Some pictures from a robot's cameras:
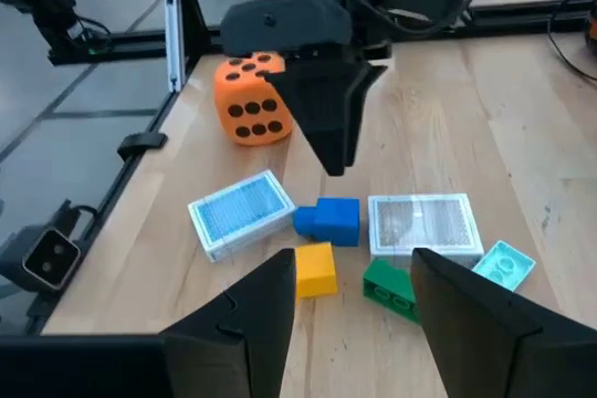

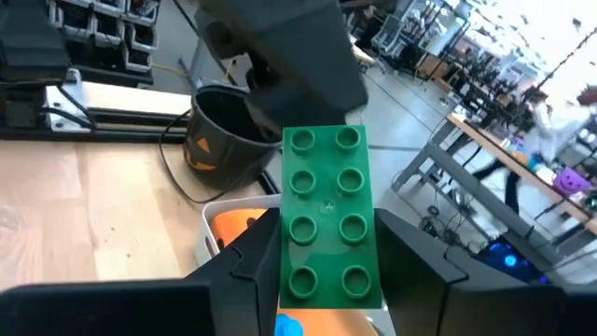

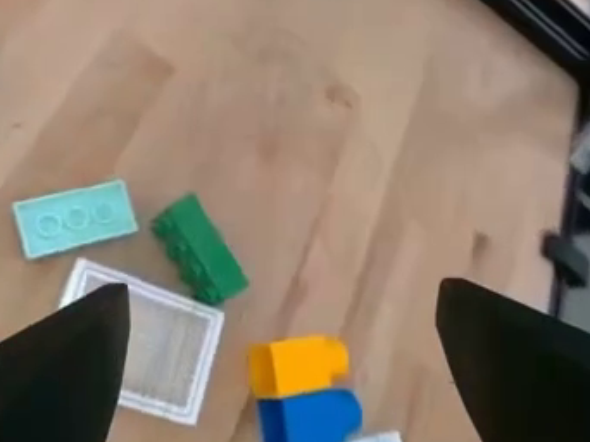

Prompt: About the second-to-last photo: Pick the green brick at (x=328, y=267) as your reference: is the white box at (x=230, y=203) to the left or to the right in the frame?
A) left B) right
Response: A

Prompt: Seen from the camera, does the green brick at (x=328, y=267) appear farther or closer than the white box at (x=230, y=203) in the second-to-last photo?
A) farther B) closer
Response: B

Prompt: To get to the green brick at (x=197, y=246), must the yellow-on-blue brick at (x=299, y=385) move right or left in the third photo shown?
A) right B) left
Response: B

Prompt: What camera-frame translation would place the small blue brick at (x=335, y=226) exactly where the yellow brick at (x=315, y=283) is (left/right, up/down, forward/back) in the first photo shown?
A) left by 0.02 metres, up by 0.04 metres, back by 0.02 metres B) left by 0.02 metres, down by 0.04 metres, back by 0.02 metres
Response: B

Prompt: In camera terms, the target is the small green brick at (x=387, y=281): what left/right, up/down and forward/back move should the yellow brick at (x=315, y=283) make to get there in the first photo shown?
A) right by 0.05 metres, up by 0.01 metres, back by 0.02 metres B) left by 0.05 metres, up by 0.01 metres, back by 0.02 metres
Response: A

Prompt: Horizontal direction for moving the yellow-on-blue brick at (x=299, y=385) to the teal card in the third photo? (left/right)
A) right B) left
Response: B

